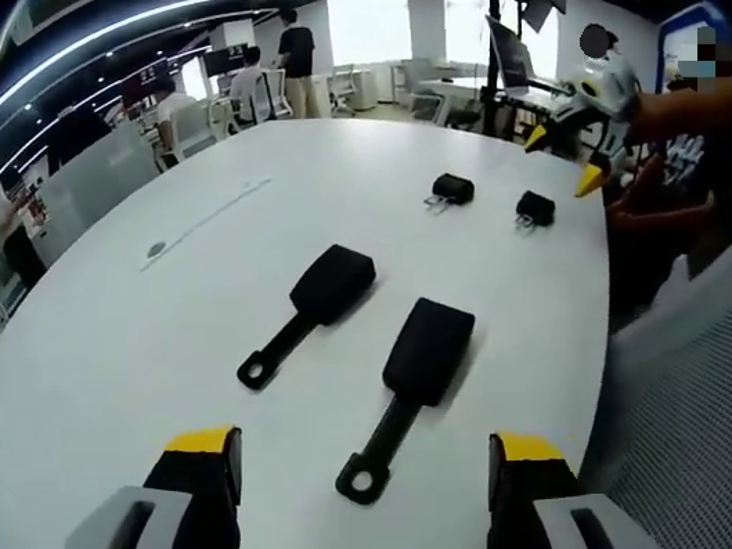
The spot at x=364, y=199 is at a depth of 419mm.
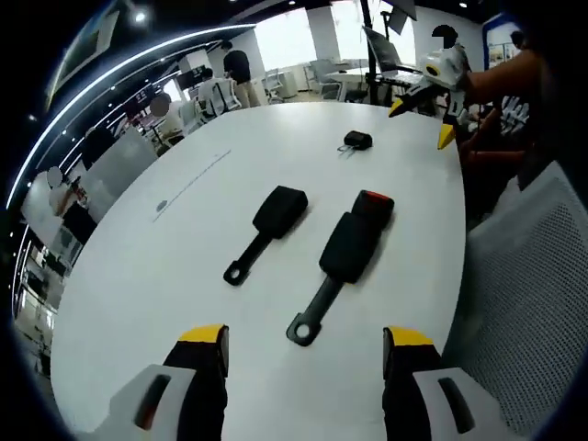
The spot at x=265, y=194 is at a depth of 337mm.
